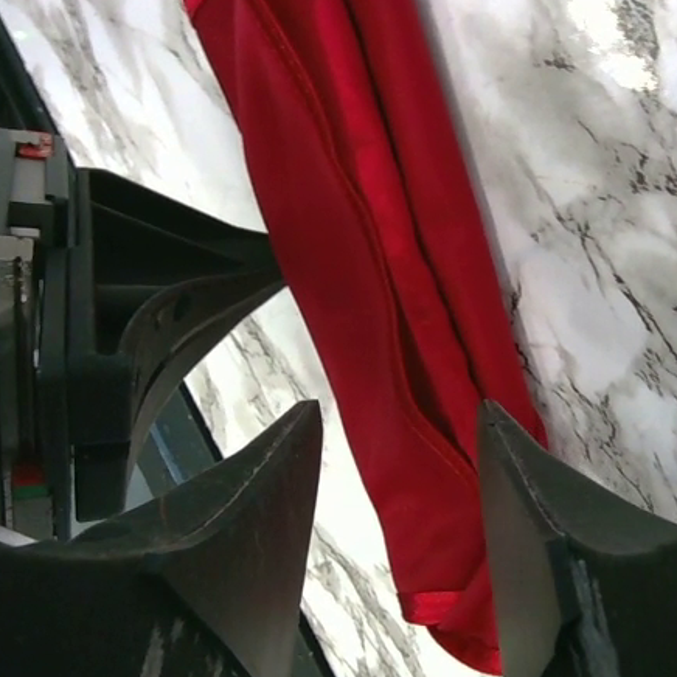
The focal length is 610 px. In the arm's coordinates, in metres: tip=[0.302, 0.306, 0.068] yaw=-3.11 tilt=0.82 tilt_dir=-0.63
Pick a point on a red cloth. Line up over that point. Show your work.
Red cloth: pixel (315, 47)
Where the gripper would land: (484, 362)
Gap right in the picture ≈ -0.051 m
Gap up in the picture ≈ 0.084 m
Picture right, in the arm's axes = (cos(yaw), sin(yaw)) = (cos(-3.11), sin(-3.11)) = (-1.000, -0.032)
Picture up, in the arm's axes = (-sin(yaw), cos(yaw)) = (0.032, -1.000)
Move = gap right × picture right + gap up × picture up = -0.051 × (-1.000, -0.032) + 0.084 × (0.032, -1.000) = (0.054, -0.082) m
Goal = tip + move = (0.302, 0.306) + (0.054, -0.082) = (0.356, 0.224) m
Length of the move = √(0.054² + (-0.082)²) = 0.098 m
Lined up already (within 0.02 m)? 0.098 ≥ 0.02, so no
